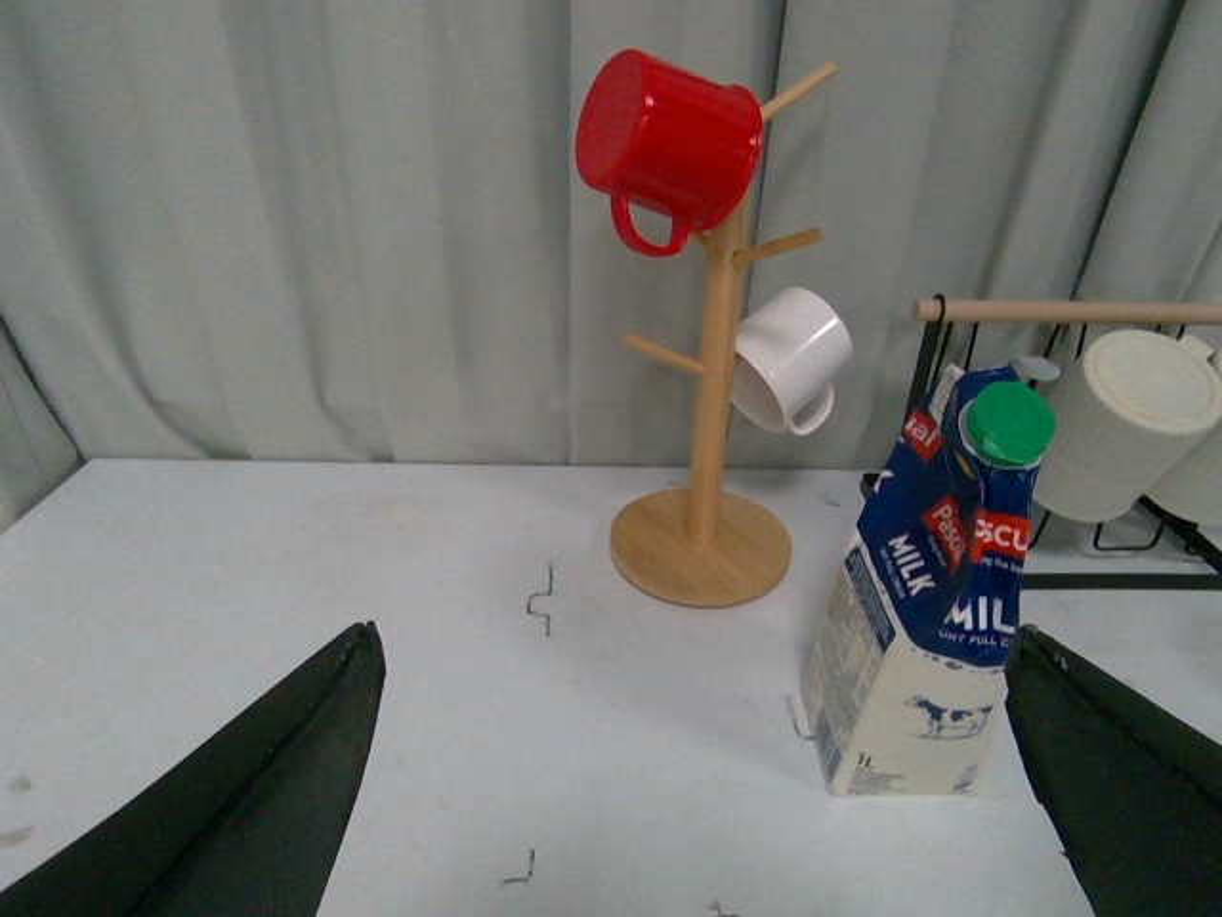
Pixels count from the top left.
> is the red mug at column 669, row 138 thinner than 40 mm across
no
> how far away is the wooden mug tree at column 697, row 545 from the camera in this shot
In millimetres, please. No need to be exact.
517
